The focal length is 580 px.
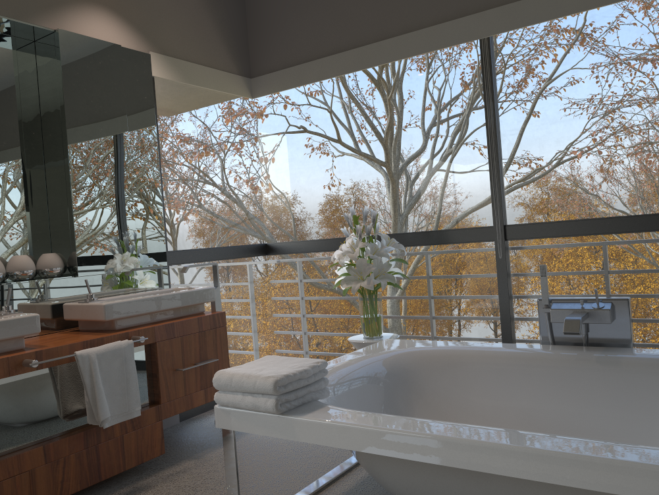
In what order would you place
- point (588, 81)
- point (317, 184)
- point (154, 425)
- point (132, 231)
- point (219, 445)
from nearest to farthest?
point (154, 425)
point (219, 445)
point (132, 231)
point (588, 81)
point (317, 184)

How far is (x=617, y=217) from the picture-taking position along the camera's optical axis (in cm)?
310

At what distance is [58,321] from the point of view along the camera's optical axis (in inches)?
120

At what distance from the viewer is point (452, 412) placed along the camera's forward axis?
8.96ft

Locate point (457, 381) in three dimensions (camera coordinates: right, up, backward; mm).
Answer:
(607, -635, -2781)

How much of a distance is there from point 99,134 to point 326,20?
5.70 ft

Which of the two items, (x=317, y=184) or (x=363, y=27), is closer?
(x=363, y=27)

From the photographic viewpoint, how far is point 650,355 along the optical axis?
241 cm

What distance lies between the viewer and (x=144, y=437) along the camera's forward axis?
289cm

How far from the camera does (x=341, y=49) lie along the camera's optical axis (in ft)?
13.0

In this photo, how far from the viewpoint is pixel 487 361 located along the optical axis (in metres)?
2.74

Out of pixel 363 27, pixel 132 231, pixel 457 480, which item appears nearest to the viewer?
pixel 457 480

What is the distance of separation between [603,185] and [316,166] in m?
3.13

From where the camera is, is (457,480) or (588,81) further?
(588,81)

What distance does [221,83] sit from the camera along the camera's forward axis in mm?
4138

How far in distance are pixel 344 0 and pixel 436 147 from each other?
2140 millimetres

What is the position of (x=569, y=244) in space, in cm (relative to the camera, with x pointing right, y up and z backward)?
(257, 4, -626)

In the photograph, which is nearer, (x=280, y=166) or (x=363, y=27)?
(x=363, y=27)

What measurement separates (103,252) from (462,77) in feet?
50.3

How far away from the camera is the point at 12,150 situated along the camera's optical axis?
310 cm

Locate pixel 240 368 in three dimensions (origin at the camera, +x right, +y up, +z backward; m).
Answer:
(-0.33, -0.45, -2.18)

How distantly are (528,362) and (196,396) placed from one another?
173 centimetres

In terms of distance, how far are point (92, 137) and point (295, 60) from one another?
5.26 ft
